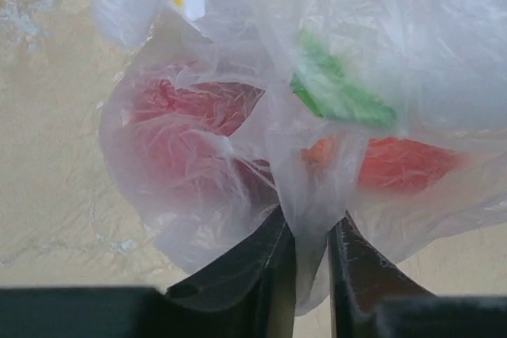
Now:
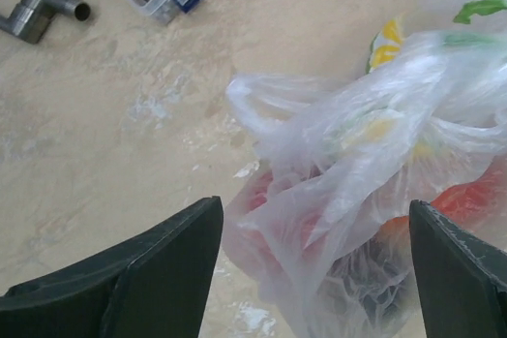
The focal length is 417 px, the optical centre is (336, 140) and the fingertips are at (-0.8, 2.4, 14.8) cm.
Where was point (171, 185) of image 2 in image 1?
[72, 129]
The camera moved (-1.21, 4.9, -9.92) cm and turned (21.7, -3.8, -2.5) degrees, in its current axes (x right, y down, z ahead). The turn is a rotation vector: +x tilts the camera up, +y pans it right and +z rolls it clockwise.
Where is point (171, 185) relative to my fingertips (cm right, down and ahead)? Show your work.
In image 1: (72, 129)
Lens distortion: small
Without the rotation = (72, 129) rotated by (-21.7, 3.8, 2.5) degrees = (93, 279)
Shift in y = 279 - 185 = 94 px
Pixels from centre = 279 - 140 = 139 px
Depth = (focal length * move down - pixels from centre * move ahead) / shift = (417 * 4.9 - 139 * (-9.92)) / 94 = (2043.3 - (-1378.88)) / 94 = 3422.18 / 94 = 36.4 cm
Right of the camera = (x - centre x) * depth / focal length = (171 - 336) * 36.4 / 417 = -14.4 cm
Down from the camera = (y - centre y) * depth / focal length = (185 - 140) * 36.4 / 417 = 3.9 cm
Offset = (right, down, depth) - fingertips = (-14.4, 3.9, 36.4) - (-0.8, 2.4, 14.8) = (-13.6, 1.5, 21.6) cm
If I closed now, would that point be between the fingertips? no
